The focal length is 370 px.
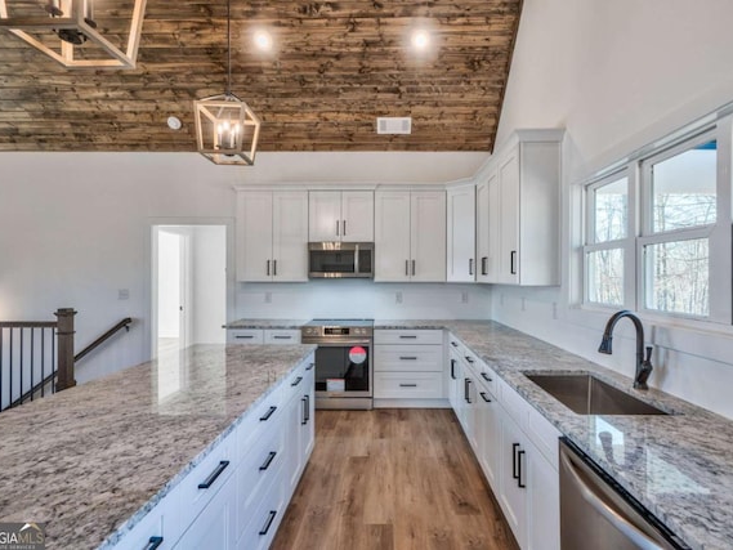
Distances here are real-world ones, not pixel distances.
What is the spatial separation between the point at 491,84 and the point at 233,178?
10.6 feet

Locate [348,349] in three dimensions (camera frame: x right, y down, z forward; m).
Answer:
(-0.19, 0.80, 3.99)

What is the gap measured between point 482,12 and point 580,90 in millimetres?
1614

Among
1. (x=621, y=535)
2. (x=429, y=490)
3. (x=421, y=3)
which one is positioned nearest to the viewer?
(x=621, y=535)

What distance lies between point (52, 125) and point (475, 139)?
200 inches

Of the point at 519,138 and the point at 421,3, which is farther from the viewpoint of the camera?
the point at 421,3

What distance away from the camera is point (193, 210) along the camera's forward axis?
15.6 ft

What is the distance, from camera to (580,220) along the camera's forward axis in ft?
8.54

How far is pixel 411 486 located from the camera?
2.61 m

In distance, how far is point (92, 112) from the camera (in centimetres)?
436

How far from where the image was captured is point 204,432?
1.20 metres

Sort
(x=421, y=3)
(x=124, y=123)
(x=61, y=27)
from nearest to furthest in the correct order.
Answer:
(x=61, y=27) < (x=421, y=3) < (x=124, y=123)

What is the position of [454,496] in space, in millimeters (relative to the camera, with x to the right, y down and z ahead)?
(591, 1489, 2481)

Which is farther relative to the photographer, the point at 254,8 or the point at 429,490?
the point at 254,8

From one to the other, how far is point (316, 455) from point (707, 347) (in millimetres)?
2682

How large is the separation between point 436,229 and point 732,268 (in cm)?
301

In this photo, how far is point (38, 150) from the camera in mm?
4726

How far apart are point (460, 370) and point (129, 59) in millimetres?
3109

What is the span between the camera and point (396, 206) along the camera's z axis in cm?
433

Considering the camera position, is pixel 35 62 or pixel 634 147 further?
pixel 35 62

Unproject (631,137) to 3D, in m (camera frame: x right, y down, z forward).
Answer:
(1.41, -0.73, 1.94)

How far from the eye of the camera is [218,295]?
6377mm

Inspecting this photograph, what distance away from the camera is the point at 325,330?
13.3 feet
